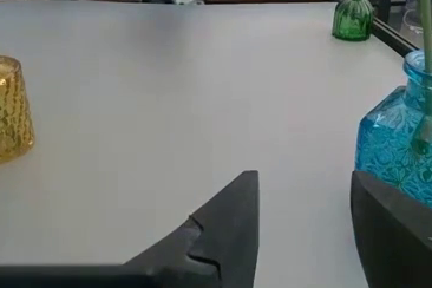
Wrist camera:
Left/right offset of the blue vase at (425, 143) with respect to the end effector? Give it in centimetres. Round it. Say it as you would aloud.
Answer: Right by eight centimetres.
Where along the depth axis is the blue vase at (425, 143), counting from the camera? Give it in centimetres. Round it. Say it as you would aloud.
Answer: Twenty-one centimetres.
